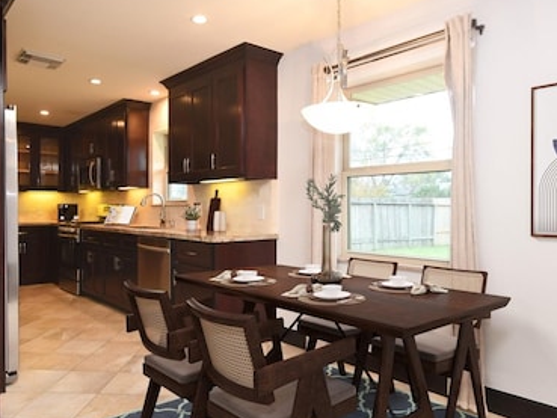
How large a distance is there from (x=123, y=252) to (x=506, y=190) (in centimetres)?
388

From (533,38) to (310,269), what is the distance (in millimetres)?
1865

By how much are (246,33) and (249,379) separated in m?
2.98

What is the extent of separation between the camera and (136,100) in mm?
5868

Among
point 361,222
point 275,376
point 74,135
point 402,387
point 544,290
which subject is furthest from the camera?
point 74,135

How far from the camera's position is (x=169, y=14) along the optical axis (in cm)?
324

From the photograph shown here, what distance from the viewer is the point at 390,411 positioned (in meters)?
2.60

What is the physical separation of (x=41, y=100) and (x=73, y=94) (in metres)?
0.62

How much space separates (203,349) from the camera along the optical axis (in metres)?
1.73

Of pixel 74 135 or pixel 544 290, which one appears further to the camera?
pixel 74 135

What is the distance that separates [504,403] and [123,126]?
522cm

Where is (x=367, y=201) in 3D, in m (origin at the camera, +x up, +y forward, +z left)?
(0.06, 3.65, -0.71)

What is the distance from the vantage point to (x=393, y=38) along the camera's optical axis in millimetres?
3319

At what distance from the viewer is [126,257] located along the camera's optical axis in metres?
4.92

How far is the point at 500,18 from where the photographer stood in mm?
2768

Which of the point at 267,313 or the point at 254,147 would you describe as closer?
the point at 267,313

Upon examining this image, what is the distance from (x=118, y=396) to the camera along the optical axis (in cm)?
282

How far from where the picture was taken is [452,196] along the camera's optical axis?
2921mm

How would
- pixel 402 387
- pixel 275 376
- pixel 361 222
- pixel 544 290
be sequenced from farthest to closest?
pixel 361 222 → pixel 402 387 → pixel 544 290 → pixel 275 376

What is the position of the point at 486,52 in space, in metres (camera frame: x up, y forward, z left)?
(0.97, 2.83, -1.28)

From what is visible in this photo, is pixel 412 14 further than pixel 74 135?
No

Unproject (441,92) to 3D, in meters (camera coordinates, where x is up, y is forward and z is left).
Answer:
(0.83, 3.24, -1.15)

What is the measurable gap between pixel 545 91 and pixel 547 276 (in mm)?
1039
